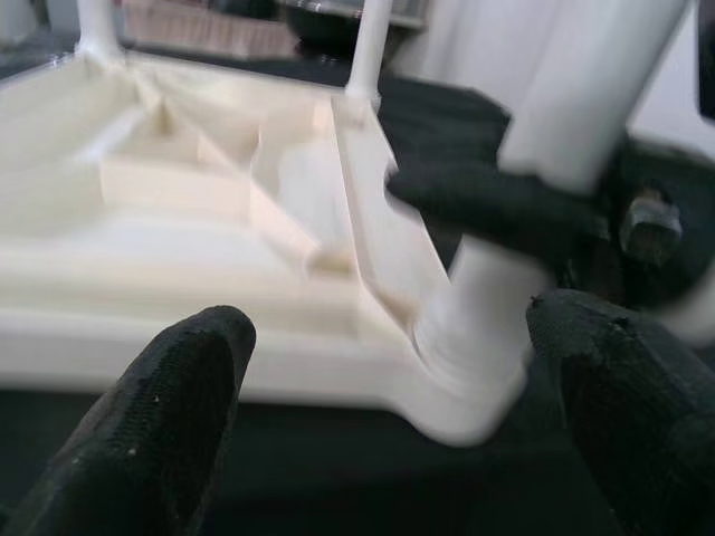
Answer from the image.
Estimate the real-world distance between the corner socket at (x=469, y=367) and point (x=642, y=478). Answer: 14.7 cm.
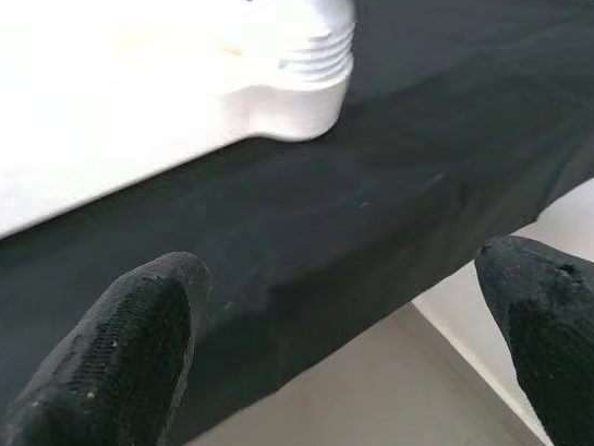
Estimate the real-world distance between point (x=244, y=181) and point (x=211, y=179). Answer: 1.7 cm.
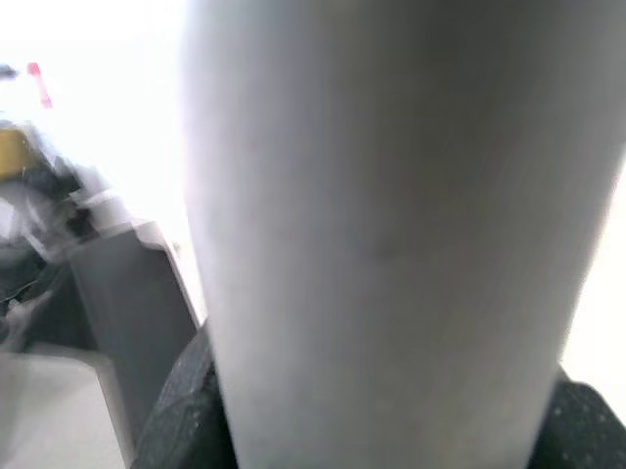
Estimate the real-world distance between the leg at (x=390, y=234) and point (x=247, y=245). Answer: 1.7 cm.
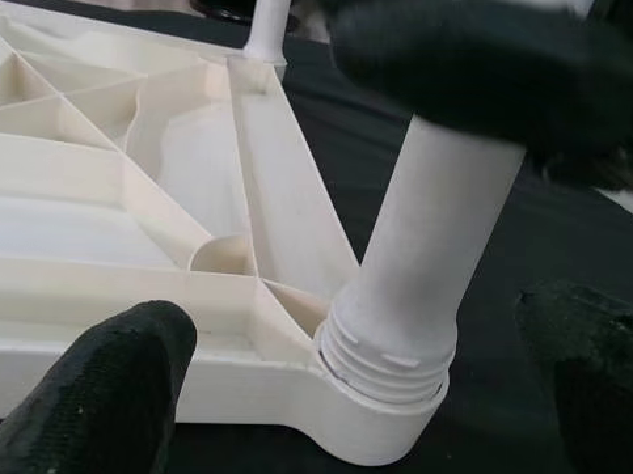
Estimate the real-world distance between the socket collar at (x=382, y=414) and point (x=106, y=339). Answer: 14.5 cm.
